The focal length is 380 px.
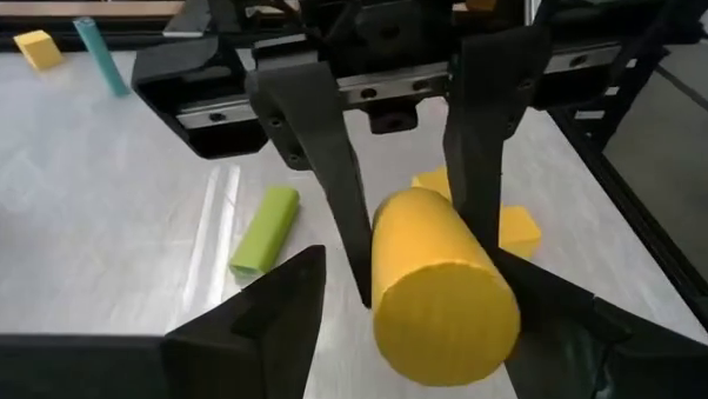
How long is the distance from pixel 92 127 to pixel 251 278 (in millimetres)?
256

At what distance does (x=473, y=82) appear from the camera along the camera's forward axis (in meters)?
0.120

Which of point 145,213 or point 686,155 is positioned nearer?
point 145,213

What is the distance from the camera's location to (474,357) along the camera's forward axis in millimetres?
75

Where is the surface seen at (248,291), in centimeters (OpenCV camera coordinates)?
(-2.1, 1.9, 7.7)

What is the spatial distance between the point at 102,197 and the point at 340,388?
0.248 m

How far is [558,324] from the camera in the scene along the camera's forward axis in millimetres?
69

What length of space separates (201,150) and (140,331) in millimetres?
142

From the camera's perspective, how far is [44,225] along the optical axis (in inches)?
11.51

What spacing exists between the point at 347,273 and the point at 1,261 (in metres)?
0.246

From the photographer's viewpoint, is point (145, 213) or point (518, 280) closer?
point (518, 280)

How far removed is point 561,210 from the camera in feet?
1.012

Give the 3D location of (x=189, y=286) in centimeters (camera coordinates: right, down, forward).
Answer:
(-11.1, 5.9, 25.7)

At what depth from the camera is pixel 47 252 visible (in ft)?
0.903

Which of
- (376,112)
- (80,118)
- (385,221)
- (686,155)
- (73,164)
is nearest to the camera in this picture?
(385,221)

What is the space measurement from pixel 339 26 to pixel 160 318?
0.691 ft

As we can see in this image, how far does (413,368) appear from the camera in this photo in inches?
3.01

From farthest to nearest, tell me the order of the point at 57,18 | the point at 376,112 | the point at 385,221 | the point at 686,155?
the point at 686,155 → the point at 57,18 → the point at 376,112 → the point at 385,221

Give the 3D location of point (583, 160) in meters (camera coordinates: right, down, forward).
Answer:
(0.217, -0.037, 0.356)

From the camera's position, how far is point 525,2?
1.569 ft

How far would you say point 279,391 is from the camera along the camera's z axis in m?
0.070

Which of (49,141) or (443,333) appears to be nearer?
(443,333)

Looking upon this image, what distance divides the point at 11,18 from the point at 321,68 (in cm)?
65.4
